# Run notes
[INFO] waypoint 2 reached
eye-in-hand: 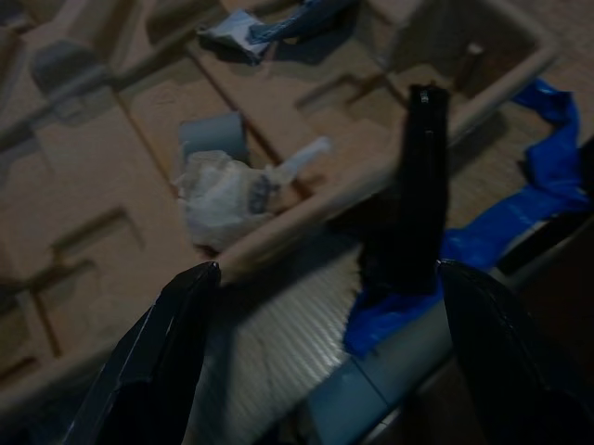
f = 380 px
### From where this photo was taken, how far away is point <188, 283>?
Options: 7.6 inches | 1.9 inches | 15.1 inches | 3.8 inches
3.8 inches

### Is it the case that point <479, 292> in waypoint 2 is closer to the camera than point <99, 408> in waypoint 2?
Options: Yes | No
No

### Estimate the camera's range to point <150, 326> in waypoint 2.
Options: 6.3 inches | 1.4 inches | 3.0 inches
3.0 inches

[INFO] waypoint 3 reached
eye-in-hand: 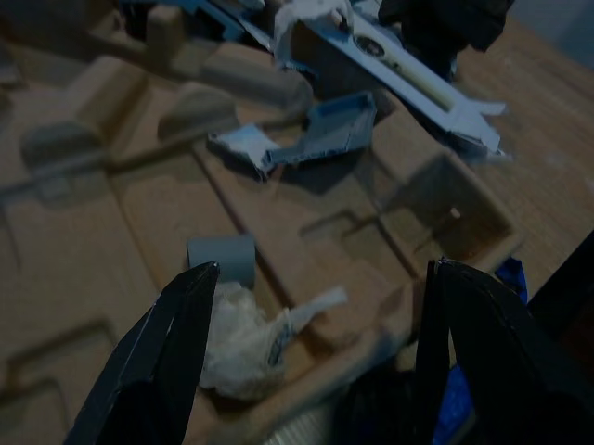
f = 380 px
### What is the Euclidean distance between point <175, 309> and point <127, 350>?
0.5 inches

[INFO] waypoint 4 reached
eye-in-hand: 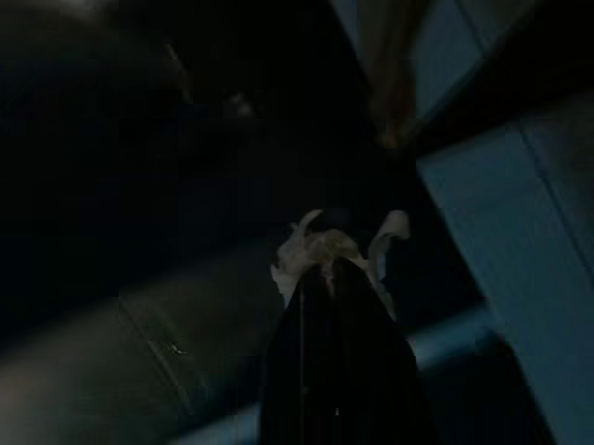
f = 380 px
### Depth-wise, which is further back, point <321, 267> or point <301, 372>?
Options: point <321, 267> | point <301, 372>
point <321, 267>

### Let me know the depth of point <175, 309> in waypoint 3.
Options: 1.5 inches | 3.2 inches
3.2 inches

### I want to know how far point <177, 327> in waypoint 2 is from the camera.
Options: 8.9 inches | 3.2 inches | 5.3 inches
3.2 inches

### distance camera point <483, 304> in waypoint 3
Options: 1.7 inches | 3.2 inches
3.2 inches

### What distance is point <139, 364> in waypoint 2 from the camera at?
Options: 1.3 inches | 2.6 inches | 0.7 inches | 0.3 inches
2.6 inches

